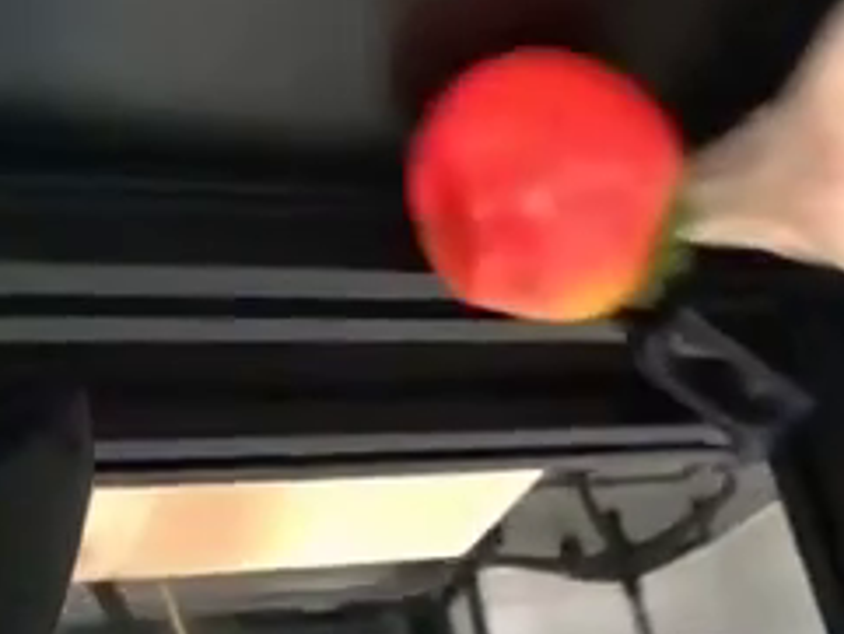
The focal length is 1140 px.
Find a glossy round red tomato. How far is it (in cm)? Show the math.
Pixel: (548, 148)
Edges: (508, 314), (574, 52)
Size in the image = √((574 − 508)² + (314 − 52)²) = 270 px
Actual size ≈ 3.4 cm
Distance = focal length × actual size / size in the image = 1140 × 3.4 / 270 = 14.4 cm
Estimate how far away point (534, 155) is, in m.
0.135
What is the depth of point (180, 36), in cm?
14.3
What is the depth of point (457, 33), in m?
0.152
